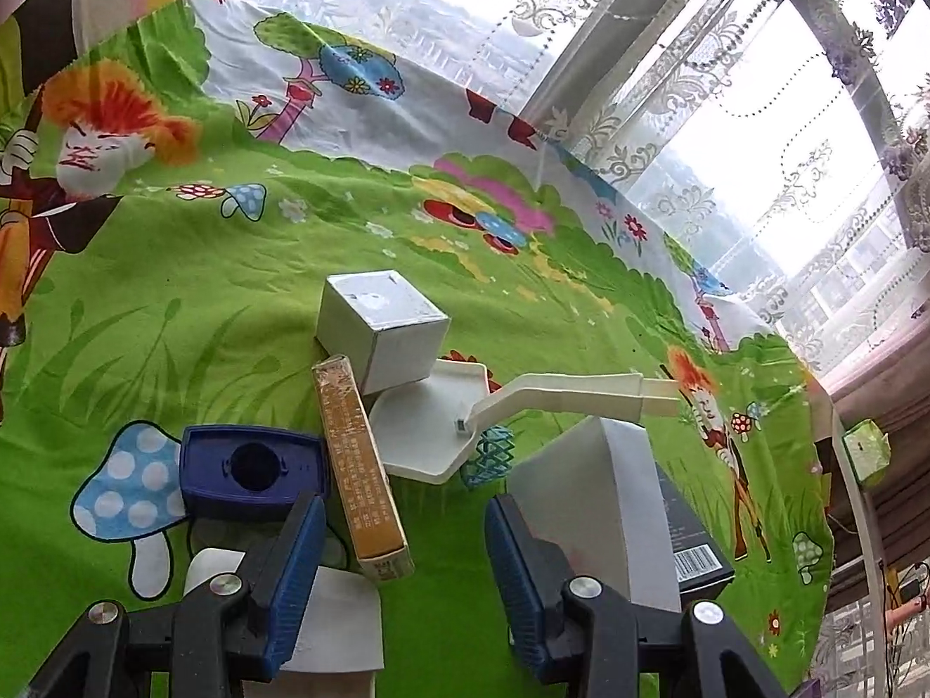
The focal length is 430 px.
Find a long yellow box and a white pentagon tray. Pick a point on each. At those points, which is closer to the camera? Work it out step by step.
Long yellow box: pixel (365, 466), depth ≈ 13.5 cm
White pentagon tray: pixel (424, 430), depth ≈ 18.0 cm
Depths: 13.5 < 18.0
Closer to the camera: long yellow box
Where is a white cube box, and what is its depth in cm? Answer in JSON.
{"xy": [382, 325], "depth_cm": 16.9}
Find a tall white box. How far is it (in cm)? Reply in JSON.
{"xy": [600, 515], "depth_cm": 14.4}
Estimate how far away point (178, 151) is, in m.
0.231
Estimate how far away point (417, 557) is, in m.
0.167
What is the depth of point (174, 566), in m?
0.123
